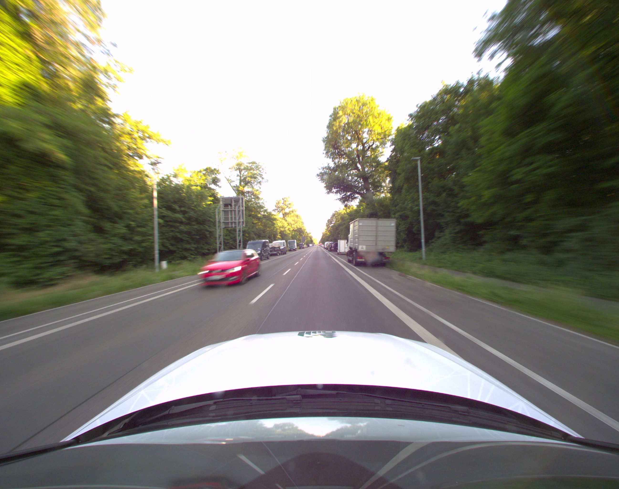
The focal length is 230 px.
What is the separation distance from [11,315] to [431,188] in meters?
23.4

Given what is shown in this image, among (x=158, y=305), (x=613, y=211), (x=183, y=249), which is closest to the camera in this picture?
(x=158, y=305)

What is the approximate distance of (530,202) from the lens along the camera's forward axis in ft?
38.1

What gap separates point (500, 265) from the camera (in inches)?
415

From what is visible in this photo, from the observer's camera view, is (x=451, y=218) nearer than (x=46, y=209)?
No

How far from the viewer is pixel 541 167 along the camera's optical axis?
853cm

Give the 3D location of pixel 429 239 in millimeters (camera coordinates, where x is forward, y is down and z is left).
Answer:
(23014, -491, -12002)

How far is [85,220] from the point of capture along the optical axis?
13483mm

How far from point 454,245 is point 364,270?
28.4 feet

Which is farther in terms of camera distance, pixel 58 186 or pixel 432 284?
pixel 58 186

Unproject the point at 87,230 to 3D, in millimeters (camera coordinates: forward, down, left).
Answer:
(13199, -769, 12404)

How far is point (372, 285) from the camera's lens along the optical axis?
8.67m

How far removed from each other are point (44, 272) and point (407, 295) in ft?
55.9

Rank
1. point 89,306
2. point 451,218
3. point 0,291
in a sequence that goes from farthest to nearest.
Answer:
point 451,218, point 0,291, point 89,306

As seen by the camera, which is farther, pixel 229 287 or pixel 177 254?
pixel 177 254

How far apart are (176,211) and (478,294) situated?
90.4 ft

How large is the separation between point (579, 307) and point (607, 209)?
21.0 feet

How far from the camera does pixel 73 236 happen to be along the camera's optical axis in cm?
1246

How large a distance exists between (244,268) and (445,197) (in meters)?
15.9

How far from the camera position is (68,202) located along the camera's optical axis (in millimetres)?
11643

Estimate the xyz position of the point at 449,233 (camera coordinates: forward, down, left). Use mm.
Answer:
(17727, -862, -10824)

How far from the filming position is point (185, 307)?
615 cm

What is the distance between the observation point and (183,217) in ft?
79.0
